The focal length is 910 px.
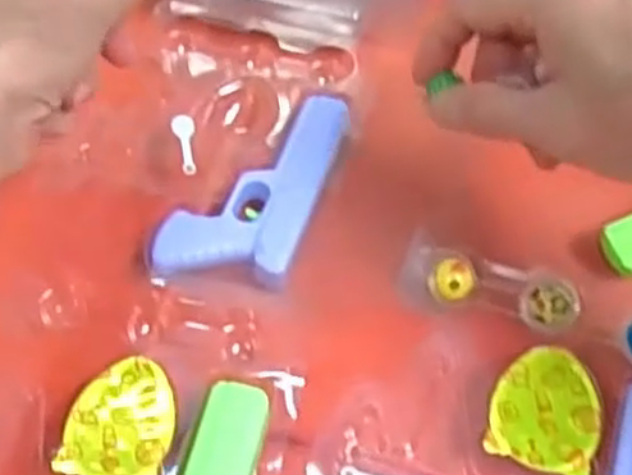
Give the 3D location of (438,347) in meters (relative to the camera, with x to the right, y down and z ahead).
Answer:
(0.049, 0.045, 0.374)

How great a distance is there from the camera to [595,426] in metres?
0.349

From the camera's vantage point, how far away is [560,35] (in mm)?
317

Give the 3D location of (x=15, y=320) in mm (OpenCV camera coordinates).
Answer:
(-128, 36, 384)

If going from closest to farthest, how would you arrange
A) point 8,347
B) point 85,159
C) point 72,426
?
point 72,426 < point 8,347 < point 85,159

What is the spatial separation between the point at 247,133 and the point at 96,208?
83 millimetres

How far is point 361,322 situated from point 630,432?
0.110 meters

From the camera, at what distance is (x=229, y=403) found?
351 millimetres

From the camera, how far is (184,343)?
14.67 inches

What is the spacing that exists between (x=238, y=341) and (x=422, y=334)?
0.076m

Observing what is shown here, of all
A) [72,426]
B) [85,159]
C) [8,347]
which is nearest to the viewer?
[72,426]

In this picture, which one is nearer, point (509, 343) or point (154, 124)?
point (509, 343)

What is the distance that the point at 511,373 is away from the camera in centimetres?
36.2

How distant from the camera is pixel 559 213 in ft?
1.401

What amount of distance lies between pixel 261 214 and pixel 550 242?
133mm

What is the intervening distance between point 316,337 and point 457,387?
59 millimetres

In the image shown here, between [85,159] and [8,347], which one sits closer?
[8,347]

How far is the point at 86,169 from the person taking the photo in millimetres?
432

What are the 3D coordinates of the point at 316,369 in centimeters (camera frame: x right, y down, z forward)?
(0.0, 5.2, 36.5)

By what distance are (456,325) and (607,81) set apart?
12.3cm

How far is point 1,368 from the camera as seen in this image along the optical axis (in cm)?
36.8

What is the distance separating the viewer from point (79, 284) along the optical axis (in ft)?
1.270

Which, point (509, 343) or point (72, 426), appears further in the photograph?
point (509, 343)
